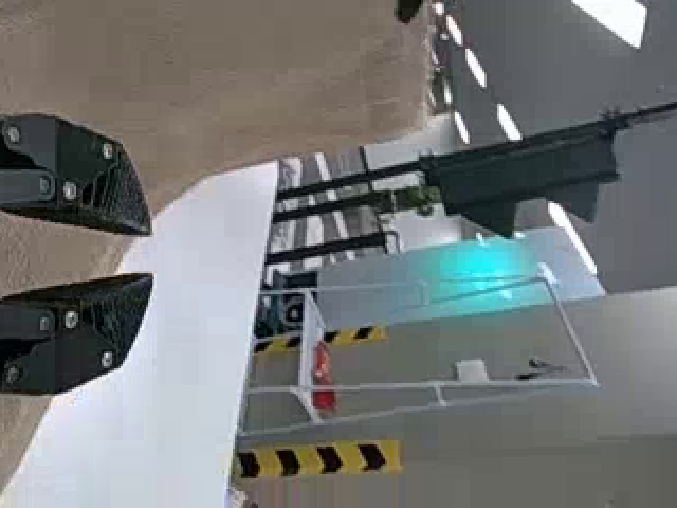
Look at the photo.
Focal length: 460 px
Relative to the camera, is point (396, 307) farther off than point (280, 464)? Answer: Yes
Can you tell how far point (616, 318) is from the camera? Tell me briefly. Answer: The camera is 213 cm from point (616, 318).
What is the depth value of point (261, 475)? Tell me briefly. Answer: Close to 205 cm.
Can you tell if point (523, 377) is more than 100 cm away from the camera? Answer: Yes
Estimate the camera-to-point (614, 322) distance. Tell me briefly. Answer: Depth: 212 cm.
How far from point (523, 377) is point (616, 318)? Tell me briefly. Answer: My estimate is 52 cm.
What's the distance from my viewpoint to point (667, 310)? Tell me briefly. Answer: It's 211 cm away.
